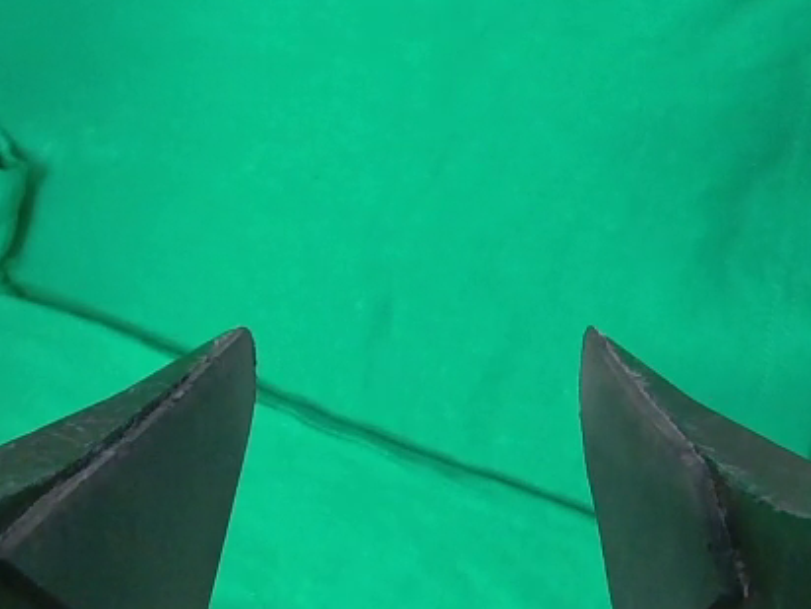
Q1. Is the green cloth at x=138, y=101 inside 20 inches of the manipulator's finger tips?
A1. Yes.

